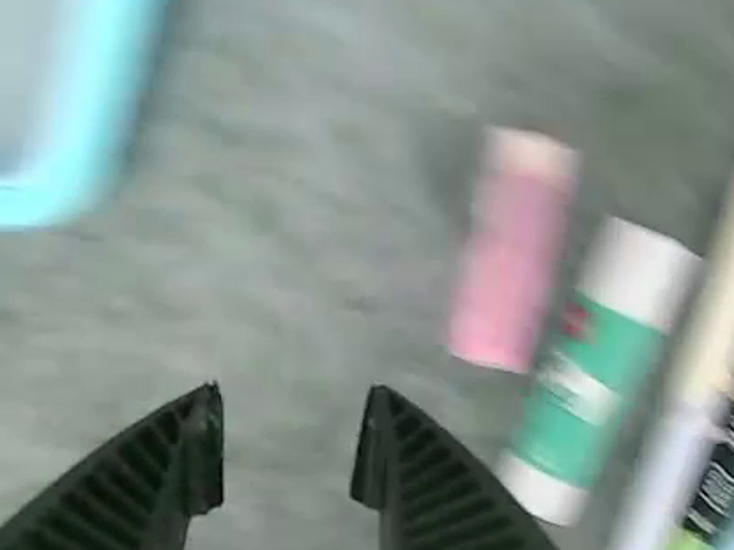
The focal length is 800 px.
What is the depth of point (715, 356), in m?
0.224
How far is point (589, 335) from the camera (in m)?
0.214
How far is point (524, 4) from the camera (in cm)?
20.6
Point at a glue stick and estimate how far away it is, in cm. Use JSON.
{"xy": [596, 368], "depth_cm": 21.1}
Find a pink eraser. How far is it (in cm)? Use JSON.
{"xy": [512, 246], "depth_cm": 20.3}
